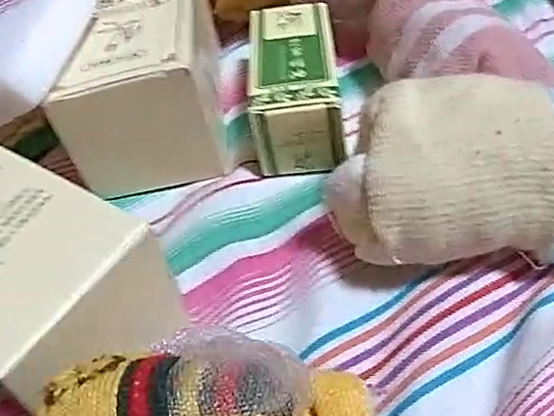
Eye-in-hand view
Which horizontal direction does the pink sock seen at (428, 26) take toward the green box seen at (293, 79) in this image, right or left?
Left
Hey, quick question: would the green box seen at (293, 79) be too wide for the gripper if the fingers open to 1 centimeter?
Yep
